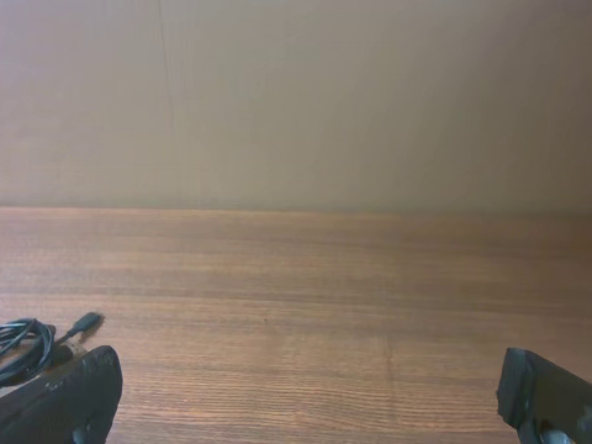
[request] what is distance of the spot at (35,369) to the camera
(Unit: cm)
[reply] I'd estimate 33 centimetres.
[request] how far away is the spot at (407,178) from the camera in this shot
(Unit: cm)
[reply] I'd say 62 centimetres.
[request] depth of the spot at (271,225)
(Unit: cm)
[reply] The spot at (271,225) sits about 59 centimetres away.
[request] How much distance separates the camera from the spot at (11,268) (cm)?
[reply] 49 centimetres.
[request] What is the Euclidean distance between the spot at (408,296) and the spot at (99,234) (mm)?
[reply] The distance is about 427 millimetres.
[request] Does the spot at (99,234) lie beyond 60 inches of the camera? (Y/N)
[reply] N
